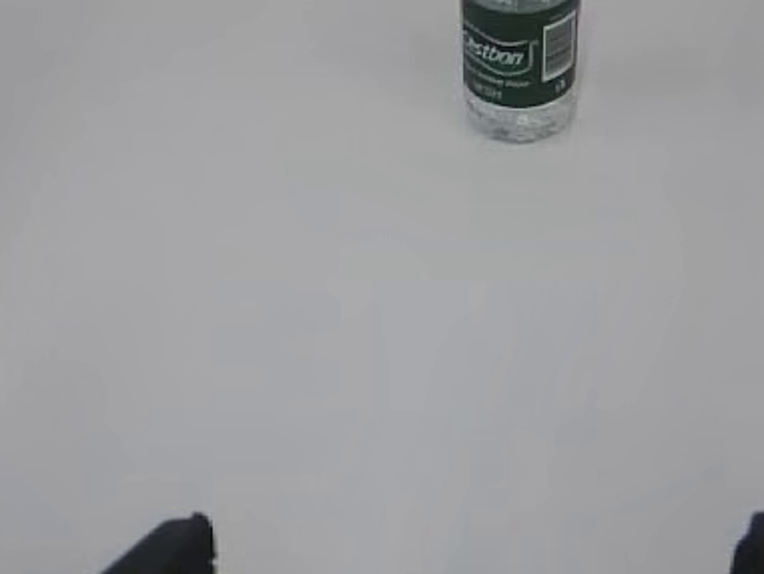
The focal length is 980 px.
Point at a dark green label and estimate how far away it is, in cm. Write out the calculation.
Location: (520, 55)
Endpoints: (464, 49), (576, 49)
Size in the image = 576 - 464 = 112 px
Actual size: about 5.4 cm
Distance = focal length * actual size / size in the image = 980 * 5.4 / 112 = 47.2 cm
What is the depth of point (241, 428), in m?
0.406
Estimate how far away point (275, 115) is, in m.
0.528
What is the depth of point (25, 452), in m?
0.403
